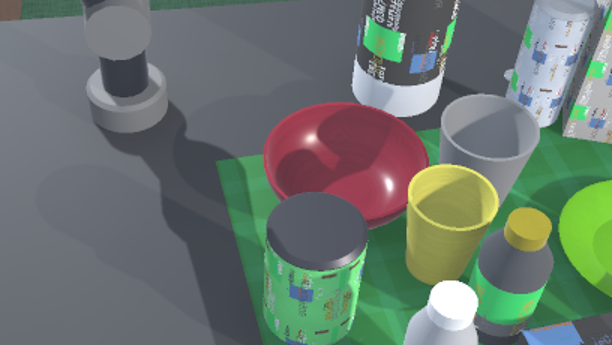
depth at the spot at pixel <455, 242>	678 millimetres
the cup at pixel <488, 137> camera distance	791 millimetres
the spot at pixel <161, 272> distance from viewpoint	725 millimetres
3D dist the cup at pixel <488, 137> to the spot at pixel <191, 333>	317 millimetres
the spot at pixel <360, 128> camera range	820 millimetres
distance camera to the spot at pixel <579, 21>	778 millimetres
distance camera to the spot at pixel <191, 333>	685 millimetres
